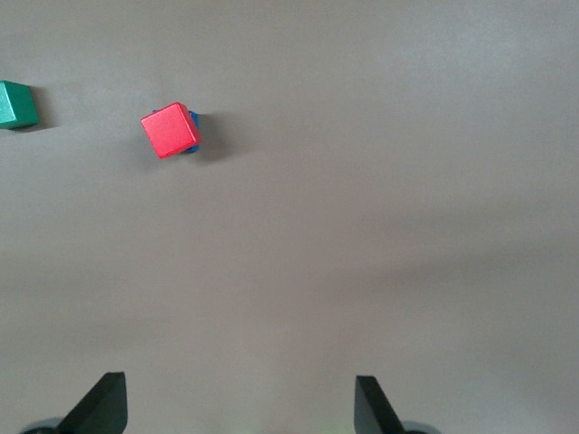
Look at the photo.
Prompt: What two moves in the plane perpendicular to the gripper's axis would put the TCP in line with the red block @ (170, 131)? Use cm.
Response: left by 9.9 cm; up by 15.3 cm

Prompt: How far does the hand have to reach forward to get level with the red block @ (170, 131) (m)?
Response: approximately 0.296 m

